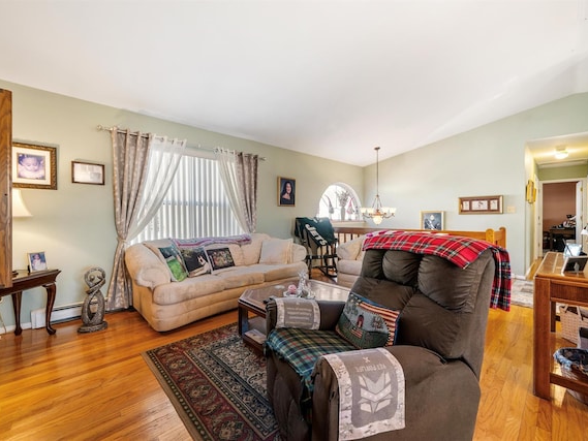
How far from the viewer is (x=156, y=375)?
194 cm

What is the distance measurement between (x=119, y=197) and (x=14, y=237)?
986mm

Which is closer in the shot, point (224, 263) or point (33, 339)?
point (33, 339)

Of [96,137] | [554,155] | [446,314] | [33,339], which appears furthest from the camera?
[554,155]

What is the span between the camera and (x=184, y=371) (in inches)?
77.8

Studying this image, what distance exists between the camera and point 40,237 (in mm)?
2788

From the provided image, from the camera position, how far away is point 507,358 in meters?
2.15

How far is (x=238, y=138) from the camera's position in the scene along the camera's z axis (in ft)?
14.5

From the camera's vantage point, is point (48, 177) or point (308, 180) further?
point (308, 180)

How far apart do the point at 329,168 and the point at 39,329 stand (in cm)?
535

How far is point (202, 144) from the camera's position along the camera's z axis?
157 inches

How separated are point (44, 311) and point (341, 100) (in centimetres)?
427

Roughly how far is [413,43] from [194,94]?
2449 millimetres

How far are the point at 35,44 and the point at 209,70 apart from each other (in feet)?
4.58

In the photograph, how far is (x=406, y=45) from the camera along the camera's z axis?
265 centimetres

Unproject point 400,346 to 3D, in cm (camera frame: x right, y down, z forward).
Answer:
(45, 53, 110)

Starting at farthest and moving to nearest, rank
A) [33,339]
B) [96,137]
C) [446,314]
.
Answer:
[96,137] > [33,339] > [446,314]

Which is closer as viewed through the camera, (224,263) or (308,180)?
(224,263)

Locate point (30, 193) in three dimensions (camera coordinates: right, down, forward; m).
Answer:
(-2.74, -0.28, 2.74)

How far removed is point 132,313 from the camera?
3.20 meters

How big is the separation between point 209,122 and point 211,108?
400 millimetres

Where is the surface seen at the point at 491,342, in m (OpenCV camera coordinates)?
(1.86, 1.15, 2.46)

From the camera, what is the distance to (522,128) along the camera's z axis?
476 cm
